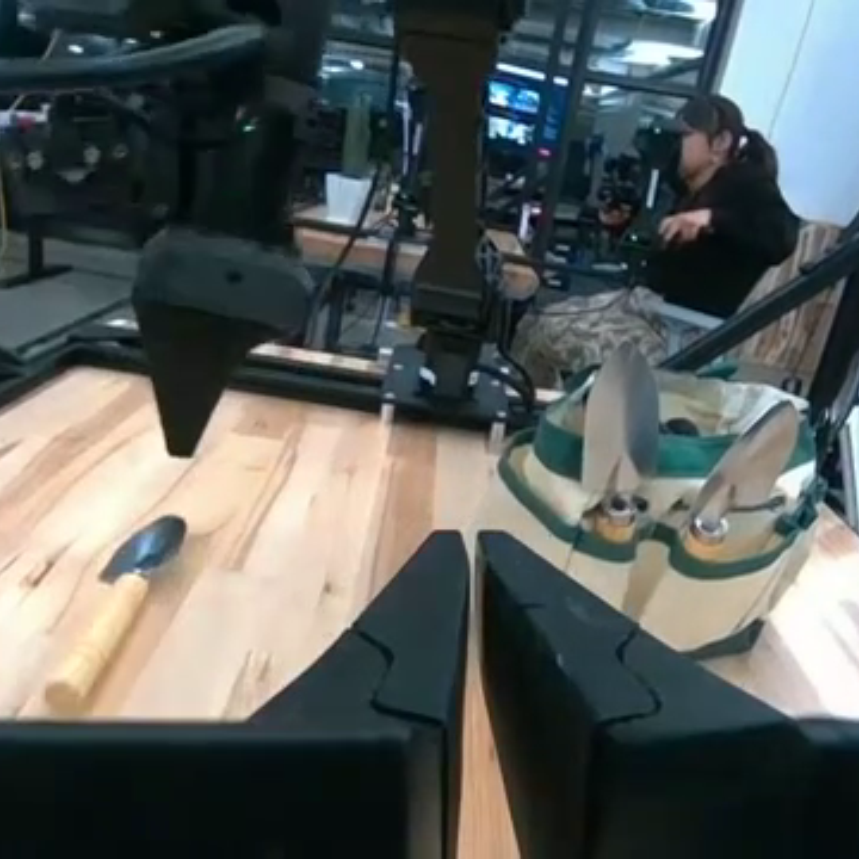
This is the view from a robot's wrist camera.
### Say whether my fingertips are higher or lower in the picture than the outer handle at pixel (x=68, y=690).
higher

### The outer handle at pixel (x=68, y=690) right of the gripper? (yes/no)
no

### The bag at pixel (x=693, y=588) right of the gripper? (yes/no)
yes

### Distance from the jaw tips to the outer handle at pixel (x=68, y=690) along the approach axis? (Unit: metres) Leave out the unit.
0.189

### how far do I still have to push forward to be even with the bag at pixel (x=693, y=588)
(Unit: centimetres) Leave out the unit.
22.4

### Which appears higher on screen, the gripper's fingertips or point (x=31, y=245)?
point (x=31, y=245)

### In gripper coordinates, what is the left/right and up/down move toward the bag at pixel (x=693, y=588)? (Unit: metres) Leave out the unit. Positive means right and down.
(0.126, 0.137)

